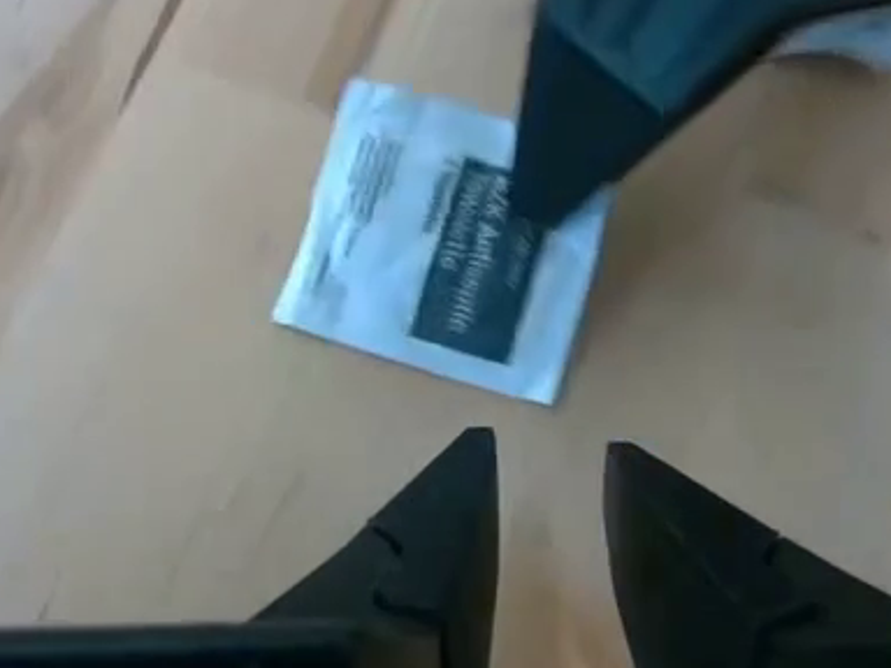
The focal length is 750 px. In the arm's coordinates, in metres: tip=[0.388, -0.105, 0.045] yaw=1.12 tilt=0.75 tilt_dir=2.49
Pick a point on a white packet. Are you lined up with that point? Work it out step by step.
White packet: pixel (435, 284)
Where the gripper would land, going straight down: (507, 509)
Offset right in the image ≈ -0.015 m
Offset up in the image ≈ 0.044 m
Image right, in the arm's axes = (cos(yaw), sin(yaw)) = (cos(1.12), sin(1.12)) = (0.436, 0.900)
Image up, in the arm's axes = (-sin(yaw), cos(yaw)) = (-0.900, 0.436)
Move = offset right × image right + offset up × image up = -0.015 × (0.436, 0.900) + 0.044 × (-0.900, 0.436) = (-0.046, 0.006) m
Goal = tip + move = (0.388, -0.105) + (-0.046, 0.006) = (0.342, -0.099) m
Distance to move = √((-0.046)² + 0.006²) = 0.046 m
Lined up (within 0.02 m)? 0.046 ≥ 0.02, so no
